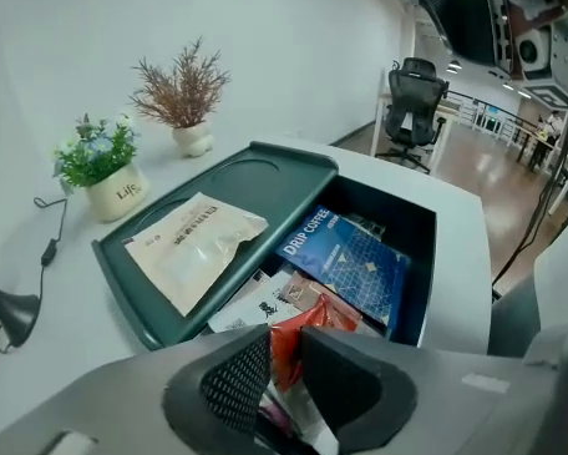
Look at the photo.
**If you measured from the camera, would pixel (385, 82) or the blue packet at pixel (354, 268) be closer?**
It's the blue packet at pixel (354, 268).

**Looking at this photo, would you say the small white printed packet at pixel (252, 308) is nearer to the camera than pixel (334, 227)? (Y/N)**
Y

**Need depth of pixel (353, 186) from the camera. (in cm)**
Somewhere near 21.1 centimetres.

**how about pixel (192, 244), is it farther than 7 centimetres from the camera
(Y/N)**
Y

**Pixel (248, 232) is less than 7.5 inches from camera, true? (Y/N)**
Y

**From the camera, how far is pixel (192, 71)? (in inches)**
It's roughly 13.4 inches from the lens.

